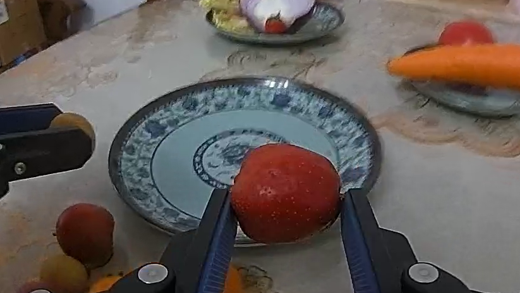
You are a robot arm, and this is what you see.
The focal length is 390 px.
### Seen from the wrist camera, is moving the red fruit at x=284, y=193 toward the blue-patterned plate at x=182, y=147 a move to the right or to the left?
Left

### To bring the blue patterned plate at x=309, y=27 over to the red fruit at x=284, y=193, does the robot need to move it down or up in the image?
Down

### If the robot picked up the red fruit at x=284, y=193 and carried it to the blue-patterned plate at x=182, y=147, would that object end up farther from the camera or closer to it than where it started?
Farther

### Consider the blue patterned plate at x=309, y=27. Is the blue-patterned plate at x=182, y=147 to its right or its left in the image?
Left

